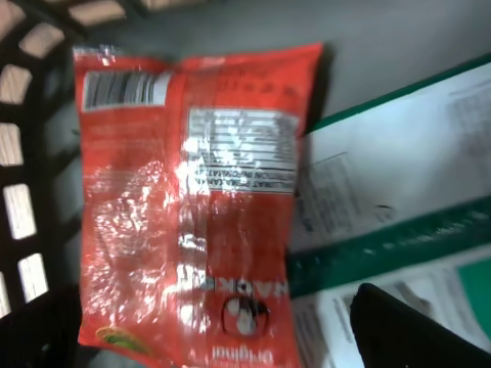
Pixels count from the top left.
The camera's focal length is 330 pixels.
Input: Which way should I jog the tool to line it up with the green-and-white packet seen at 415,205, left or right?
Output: Right.
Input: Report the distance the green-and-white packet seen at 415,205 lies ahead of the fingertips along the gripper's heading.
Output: 4.9 centimetres.
